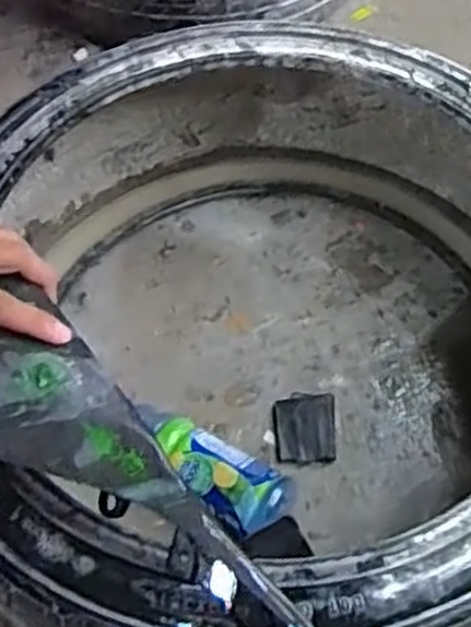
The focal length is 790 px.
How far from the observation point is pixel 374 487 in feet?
2.690

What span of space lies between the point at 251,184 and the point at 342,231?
0.424 ft

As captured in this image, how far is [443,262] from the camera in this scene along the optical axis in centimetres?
94.4

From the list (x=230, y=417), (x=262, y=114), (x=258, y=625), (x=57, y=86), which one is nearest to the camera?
(x=258, y=625)

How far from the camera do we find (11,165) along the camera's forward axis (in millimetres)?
735

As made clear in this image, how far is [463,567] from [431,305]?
0.432 metres

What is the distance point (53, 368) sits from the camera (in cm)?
52.7

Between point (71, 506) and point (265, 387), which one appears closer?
point (71, 506)

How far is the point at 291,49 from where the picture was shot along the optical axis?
81.3 centimetres

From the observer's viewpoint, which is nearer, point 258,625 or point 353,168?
point 258,625

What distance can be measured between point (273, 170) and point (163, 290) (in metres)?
0.212

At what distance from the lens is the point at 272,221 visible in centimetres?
99.9

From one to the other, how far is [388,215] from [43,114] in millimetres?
444

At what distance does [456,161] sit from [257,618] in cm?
58.2

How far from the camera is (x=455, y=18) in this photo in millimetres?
1203

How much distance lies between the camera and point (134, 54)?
79.9 centimetres

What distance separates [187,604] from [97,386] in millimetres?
145

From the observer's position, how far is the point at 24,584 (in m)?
0.547

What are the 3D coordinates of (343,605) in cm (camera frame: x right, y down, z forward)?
(6.9, 17.9, 52.1)

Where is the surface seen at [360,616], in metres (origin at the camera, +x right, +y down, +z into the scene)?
(0.079, 0.185, 0.519)

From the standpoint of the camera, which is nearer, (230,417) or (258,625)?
(258,625)

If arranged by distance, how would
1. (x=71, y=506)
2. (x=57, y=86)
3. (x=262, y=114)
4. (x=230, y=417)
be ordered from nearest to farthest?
(x=71, y=506)
(x=57, y=86)
(x=230, y=417)
(x=262, y=114)

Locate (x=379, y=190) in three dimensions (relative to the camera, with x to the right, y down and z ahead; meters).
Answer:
(0.184, -0.157, 0.989)
